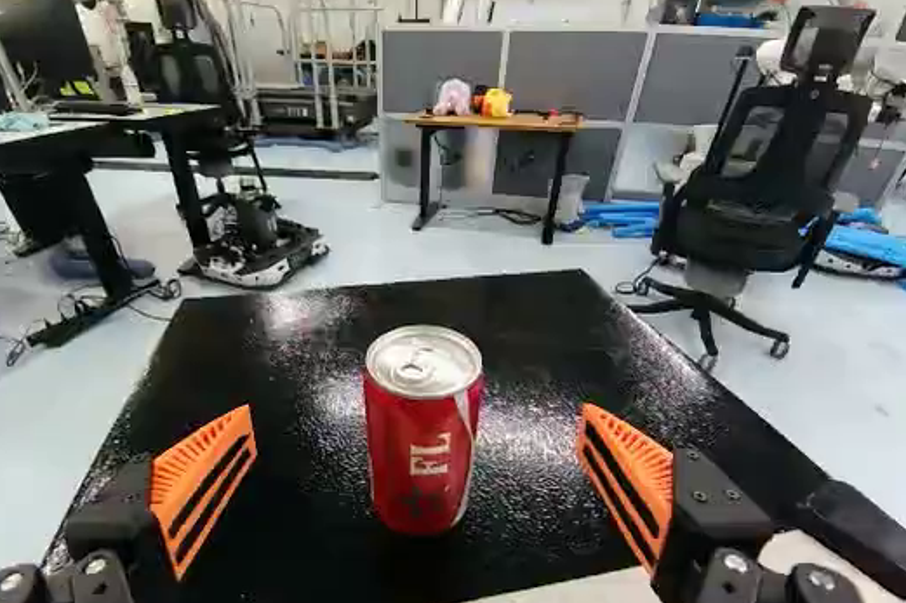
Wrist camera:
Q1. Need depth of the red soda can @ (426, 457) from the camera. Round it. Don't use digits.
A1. Twenty centimetres.

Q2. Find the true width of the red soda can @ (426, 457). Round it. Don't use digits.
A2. Five centimetres.

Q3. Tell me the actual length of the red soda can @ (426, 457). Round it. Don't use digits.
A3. Eleven centimetres.

